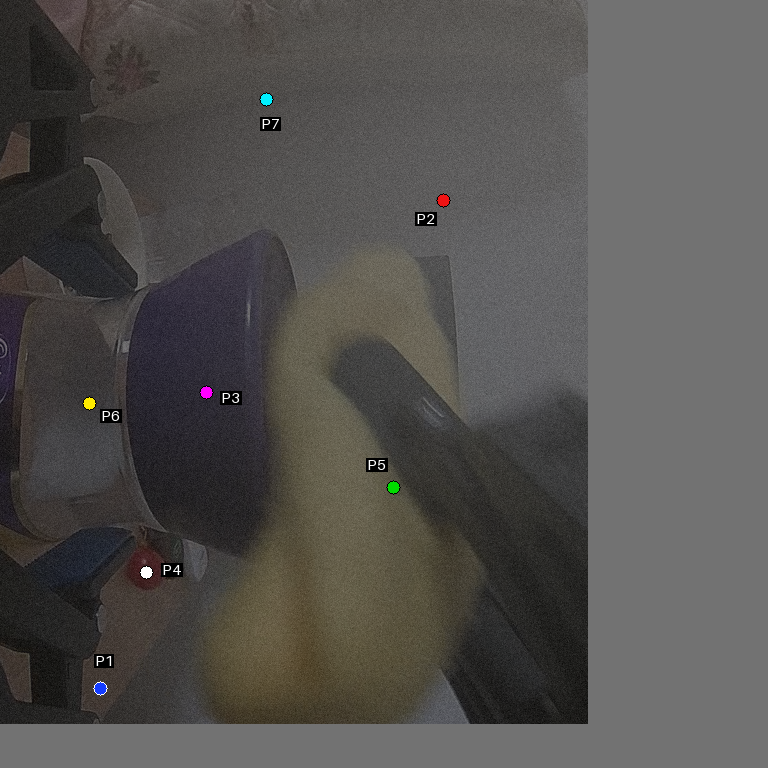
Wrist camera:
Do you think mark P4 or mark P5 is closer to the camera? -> mark P5
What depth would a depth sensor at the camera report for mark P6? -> 11.6 centimetres
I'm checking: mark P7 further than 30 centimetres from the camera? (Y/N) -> Y
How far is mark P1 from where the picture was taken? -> 29.3 centimetres
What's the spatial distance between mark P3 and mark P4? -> 31.4 centimetres
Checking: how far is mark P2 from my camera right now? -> 50.8 centimetres
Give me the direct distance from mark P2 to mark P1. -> 54.0 centimetres
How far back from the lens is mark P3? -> 10.9 centimetres
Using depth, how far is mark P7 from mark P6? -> 49.8 centimetres
